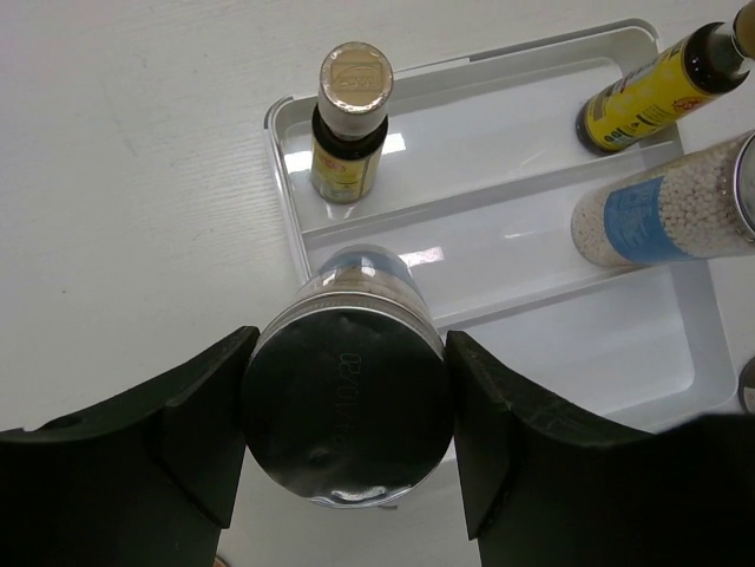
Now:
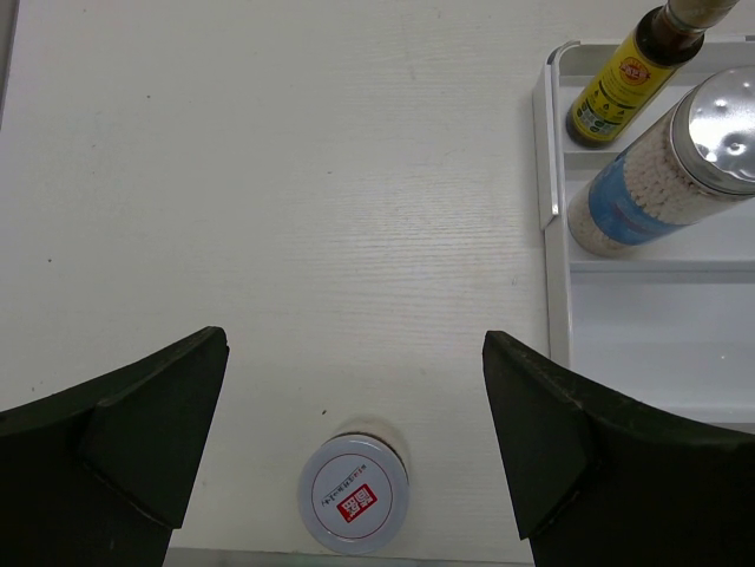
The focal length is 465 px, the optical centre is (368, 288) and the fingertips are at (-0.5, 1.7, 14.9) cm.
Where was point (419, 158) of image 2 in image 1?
[165, 251]
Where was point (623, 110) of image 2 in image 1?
[346, 185]
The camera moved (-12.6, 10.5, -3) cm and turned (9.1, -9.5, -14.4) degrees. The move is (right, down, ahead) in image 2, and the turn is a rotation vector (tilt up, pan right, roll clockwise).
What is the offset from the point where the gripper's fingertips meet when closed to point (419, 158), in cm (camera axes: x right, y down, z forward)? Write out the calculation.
In image 1: (165, 251)
Lens distortion: small
With the camera's turn undone = (165, 251) rotated by (-9.1, 9.5, 14.4) degrees = (257, 287)
Shift in x = 257 - 419 = -162 px
Pixels from centre = 257 - 368 = -111 px
Depth = (focal length · move right - pixels from centre · move ahead) / shift = (465 · (-12.6) - (-111) · (-3)) / (-162) = (-5859 - 333) / (-162) = -6192 / (-162) = 38.2 cm
Right of the camera = (x - centre x) · depth / focal length = (419 - 368) · 38.2 / 465 = 4.2 cm
Down from the camera = (y - centre y) · depth / focal length = (158 - 288) · 38.2 / 465 = -10.7 cm
Offset = (right, down, depth) - fingertips = (4.2, -10.7, 38.2) - (-0.5, 1.7, 14.9) = (4.7, -12.4, 23.3) cm
If I closed now, would that point be between the fingertips? no
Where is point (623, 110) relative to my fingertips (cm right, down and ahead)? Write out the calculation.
In image 1: (346, 185)
Lens distortion: small
With the camera's turn undone = (346, 185) rotated by (-9.1, 9.5, 14.4) degrees = (439, 267)
Shift in x = 439 - 623 = -184 px
Pixels from centre = 439 - 368 = 71 px
Depth = (focal length · move right - pixels from centre · move ahead) / shift = (465 · (-12.6) - 71 · (-3)) / (-184) = (-5859 - (-213)) / (-184) = -5646 / (-184) = 30.7 cm
Right of the camera ≈ 17.1 cm
Down from the camera ≈ -11.9 cm
Offset = (right, down, depth) - fingertips = (17.1, -11.9, 30.7) - (-0.5, 1.7, 14.9) = (17.6, -13.6, 15.8) cm
If I closed now, would that point be between the fingertips? no
